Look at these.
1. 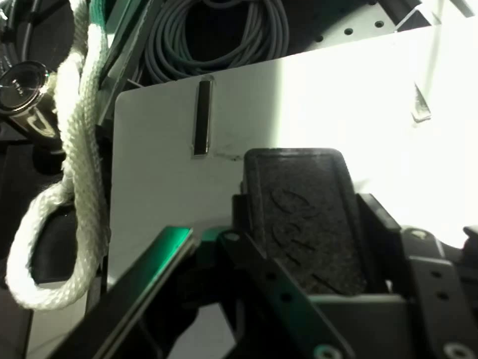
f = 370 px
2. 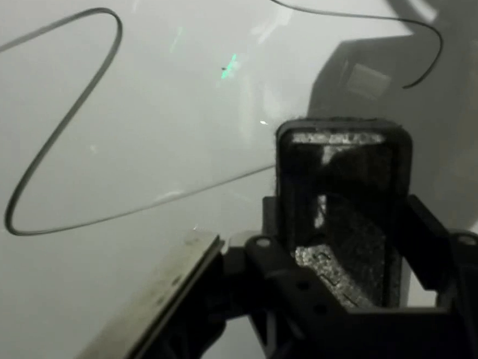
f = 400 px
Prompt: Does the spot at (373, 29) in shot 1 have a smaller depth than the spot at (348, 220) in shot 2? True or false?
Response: false

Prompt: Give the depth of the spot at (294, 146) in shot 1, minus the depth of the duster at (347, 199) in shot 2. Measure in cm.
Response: 8.9 cm

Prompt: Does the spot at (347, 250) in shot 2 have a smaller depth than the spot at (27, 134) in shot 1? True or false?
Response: true

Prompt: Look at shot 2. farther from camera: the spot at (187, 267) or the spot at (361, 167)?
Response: the spot at (361, 167)

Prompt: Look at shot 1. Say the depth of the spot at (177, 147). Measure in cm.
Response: 27.2 cm

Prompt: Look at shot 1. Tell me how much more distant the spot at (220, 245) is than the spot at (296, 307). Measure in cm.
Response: 3.6 cm

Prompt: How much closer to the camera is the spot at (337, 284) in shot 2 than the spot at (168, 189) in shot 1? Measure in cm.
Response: 10.1 cm

